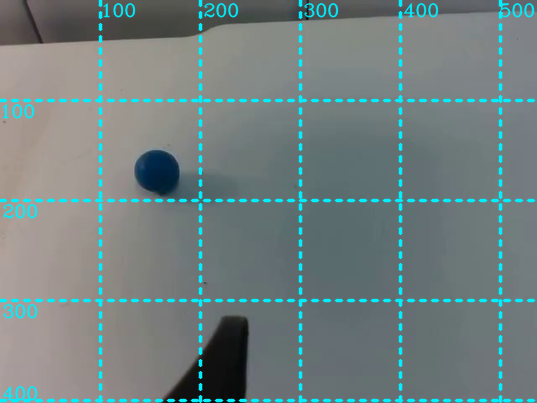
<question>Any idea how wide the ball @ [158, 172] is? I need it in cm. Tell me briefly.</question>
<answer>About 4.3 cm.</answer>
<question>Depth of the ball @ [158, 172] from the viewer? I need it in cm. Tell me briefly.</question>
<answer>49.0 cm from the camera.</answer>
